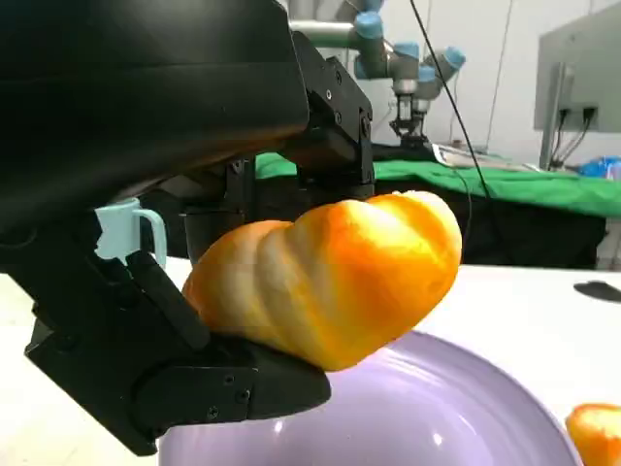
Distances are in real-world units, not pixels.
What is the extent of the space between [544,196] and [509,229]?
8.7cm

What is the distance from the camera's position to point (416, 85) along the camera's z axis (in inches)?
44.23

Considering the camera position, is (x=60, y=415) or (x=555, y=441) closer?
(x=555, y=441)

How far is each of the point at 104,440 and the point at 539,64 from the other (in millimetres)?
1711

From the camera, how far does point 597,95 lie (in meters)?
1.157

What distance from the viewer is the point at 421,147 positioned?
125.4 cm

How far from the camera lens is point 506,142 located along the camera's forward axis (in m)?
2.002

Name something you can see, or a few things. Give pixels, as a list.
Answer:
- roll (335, 277)

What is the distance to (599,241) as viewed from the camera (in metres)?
0.749

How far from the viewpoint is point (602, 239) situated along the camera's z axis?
0.748m

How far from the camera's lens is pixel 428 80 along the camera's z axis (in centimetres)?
119.6

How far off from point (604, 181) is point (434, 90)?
65.3 centimetres

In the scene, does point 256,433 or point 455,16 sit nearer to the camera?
point 256,433

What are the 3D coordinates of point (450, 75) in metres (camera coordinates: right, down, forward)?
(0.457, -0.542, 1.287)

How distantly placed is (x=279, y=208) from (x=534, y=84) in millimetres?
1809

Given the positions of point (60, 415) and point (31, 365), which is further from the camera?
point (31, 365)

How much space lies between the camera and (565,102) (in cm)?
128.7

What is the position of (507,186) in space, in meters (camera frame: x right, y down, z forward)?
(0.375, -0.093, 0.743)
